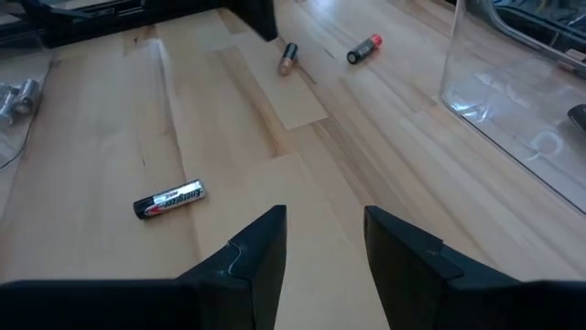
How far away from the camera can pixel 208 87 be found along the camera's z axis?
0.316 m

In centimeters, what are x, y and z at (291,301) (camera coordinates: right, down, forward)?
(-0.2, 7.6, 16.9)

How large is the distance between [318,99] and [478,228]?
17.3cm

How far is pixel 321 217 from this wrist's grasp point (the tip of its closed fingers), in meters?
0.096

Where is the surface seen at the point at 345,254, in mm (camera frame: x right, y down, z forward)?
(31, 54, 185)

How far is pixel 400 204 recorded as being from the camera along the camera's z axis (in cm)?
20.5

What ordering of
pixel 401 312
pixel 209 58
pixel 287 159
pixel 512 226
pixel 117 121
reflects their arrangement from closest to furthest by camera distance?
pixel 401 312, pixel 512 226, pixel 287 159, pixel 117 121, pixel 209 58

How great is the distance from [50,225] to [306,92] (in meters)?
0.238

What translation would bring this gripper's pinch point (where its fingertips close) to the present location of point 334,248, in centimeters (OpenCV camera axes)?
(1.4, 3.3, 7.8)

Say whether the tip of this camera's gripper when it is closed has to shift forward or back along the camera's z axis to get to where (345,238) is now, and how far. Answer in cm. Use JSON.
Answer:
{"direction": "forward", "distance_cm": 8.2}

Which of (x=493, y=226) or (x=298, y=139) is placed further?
(x=298, y=139)

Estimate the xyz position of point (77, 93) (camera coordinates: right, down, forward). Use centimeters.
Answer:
(-24.4, -8.2, 33.0)

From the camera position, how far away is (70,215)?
0.221 meters

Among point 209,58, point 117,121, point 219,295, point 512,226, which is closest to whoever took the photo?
point 219,295

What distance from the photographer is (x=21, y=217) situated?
0.224m

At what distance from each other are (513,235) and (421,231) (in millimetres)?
146

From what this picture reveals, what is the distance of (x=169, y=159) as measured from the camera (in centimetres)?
25.2

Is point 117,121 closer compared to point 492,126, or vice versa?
point 492,126

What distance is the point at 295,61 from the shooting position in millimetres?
336

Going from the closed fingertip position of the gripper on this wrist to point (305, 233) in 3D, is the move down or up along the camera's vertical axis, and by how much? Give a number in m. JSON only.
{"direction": "down", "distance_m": 0.025}

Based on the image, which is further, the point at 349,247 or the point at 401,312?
the point at 349,247

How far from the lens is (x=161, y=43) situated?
395mm

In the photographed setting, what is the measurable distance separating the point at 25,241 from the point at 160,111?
150 millimetres

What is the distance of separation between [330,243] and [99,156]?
0.710 feet

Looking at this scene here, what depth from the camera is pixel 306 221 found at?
0.663ft

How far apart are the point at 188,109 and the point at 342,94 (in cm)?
15.3

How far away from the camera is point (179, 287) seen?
0.115 ft
